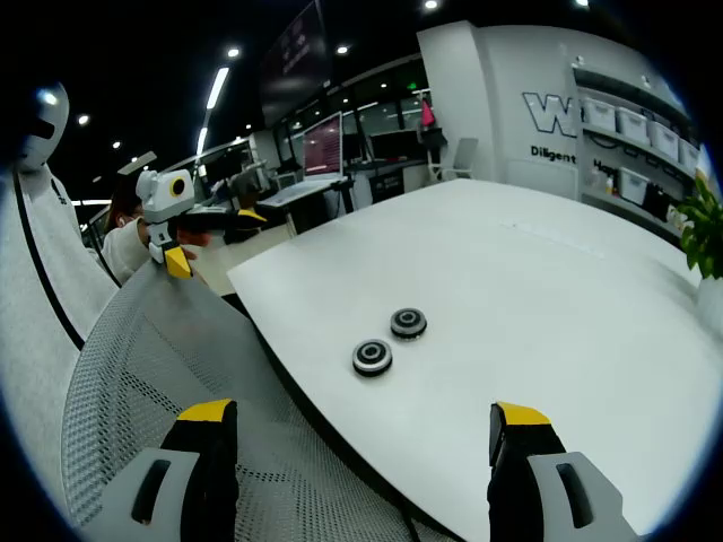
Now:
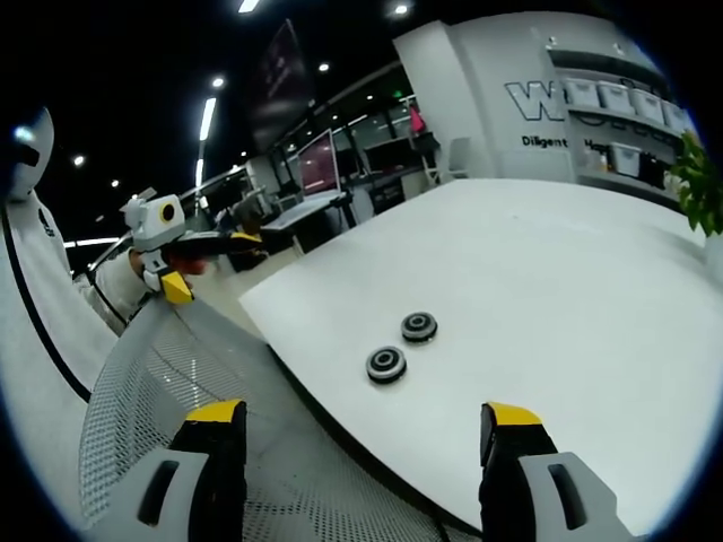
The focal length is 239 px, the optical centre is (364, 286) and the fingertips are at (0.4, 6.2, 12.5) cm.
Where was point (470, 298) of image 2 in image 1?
[461, 298]
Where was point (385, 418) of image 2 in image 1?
[368, 412]
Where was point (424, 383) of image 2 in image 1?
[411, 380]
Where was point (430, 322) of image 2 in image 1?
[421, 319]
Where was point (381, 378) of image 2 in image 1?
[366, 371]
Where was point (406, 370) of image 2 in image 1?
[392, 365]
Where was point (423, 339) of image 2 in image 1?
[411, 336]
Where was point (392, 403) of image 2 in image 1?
[376, 397]
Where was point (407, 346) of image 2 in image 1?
[395, 341]
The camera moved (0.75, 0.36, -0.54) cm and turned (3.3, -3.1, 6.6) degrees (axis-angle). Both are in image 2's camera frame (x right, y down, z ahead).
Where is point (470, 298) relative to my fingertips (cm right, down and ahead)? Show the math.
Match in image 1: (461, 298)
Lens distortion: too large to triangulate
Estimated depth ≈ 30.8 cm
Right of the camera ≈ 14.7 cm
Down from the camera ≈ 1.7 cm
From the fingertips = (right, down, depth) − fingertips = (14.7, 1.7, 30.8) − (0.4, 6.2, 12.5) = (14.3, -4.5, 18.3) cm
Between the fingers? no
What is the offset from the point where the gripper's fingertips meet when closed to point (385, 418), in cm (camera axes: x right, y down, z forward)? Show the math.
Match in image 1: (368, 412)
Lens distortion: too large to triangulate
Estimated depth ≈ 19.9 cm
Right of the camera ≈ 2.0 cm
Down from the camera ≈ 12.3 cm
From the fingertips = (right, down, depth) − fingertips = (2.0, 12.3, 19.9) − (0.4, 6.2, 12.5) = (1.6, 6.1, 7.4) cm
Between the fingers? no
